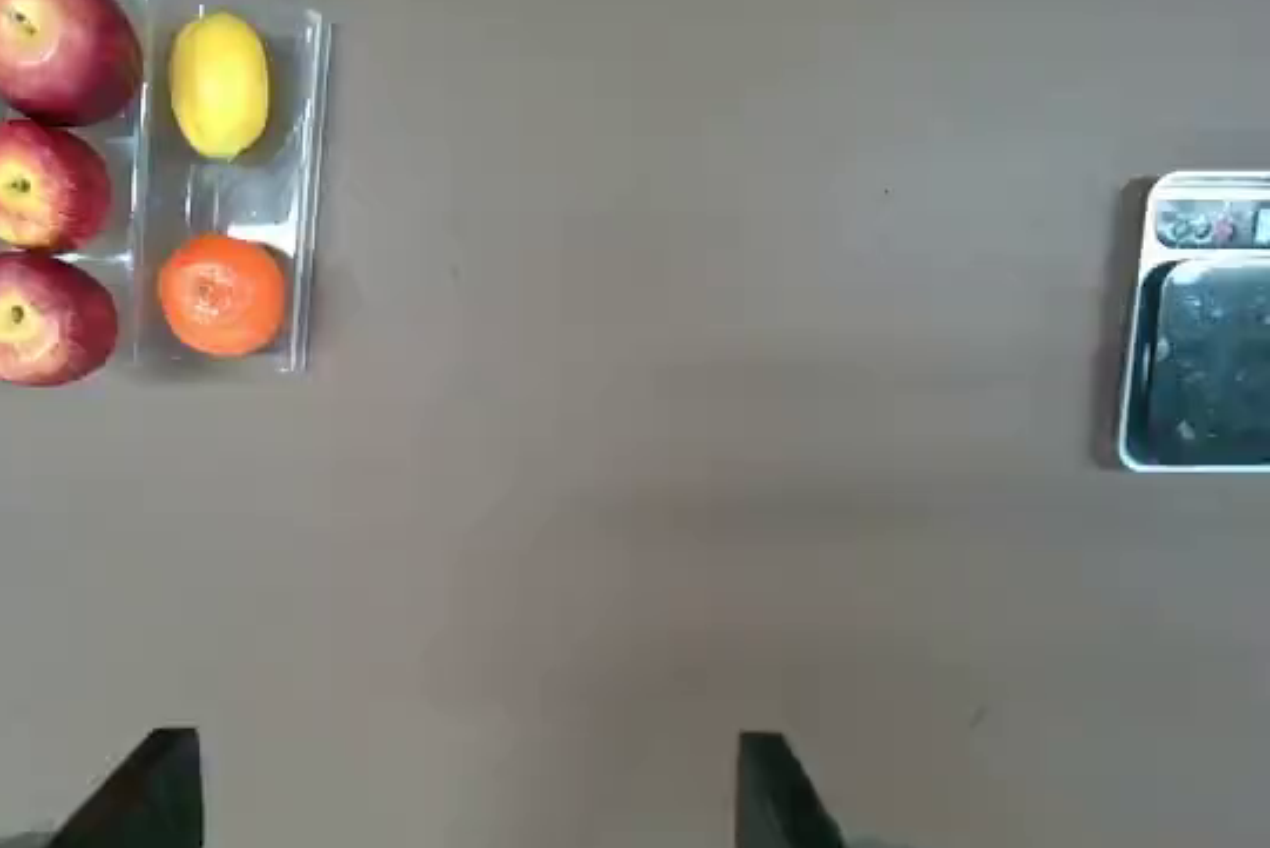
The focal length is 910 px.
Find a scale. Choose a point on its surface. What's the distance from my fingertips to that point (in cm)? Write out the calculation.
Where the fingertips would meet: pixel (474, 745), depth ≈ 15.6 cm
Scale: pixel (1198, 320), depth ≈ 61.4 cm
Ahead = object depth - fingertip depth = 61.4 - 15.6 = 45.8 cm
Right of the fingertips ≈ 46.8 cm
Down from the fingertips ≈ -13.9 cm
Distance = √(ahead² + right² + down²) = √(45.8² + 46.8² + (-13.9)²) = 66.9 cm
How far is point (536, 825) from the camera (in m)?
0.697
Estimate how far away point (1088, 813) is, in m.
0.700
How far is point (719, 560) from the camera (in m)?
0.663
